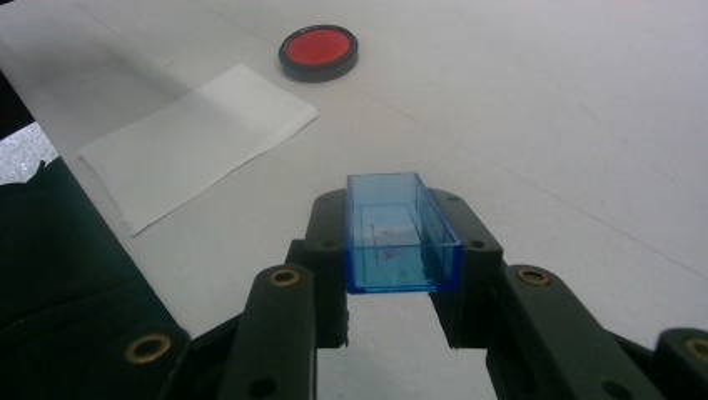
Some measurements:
Work out how far the spot at <413, 267> is from the spot at <670, 170>. Measure in cm. Tell me briefly.

About 23.1 centimeters apart.

Report the depth value at the spot at <401, 52>. Measure in cm. Tell me briefly.

That's 31.6 centimeters.

Tell me how far into the scene the spot at <670, 170> sits, measured from the camera. Measure in cm. Tell me briefly.

21.9 centimeters or so.

So how far away from us is the spot at <595, 39> in this picture (cm)? Tell me briefly.

That's 30.3 centimeters.

Is the spot at <268, 157> less than 52 centimeters from the camera?

yes

I need to know if the spot at <413, 267> is closer than 3.2 centimeters to the camera.

no

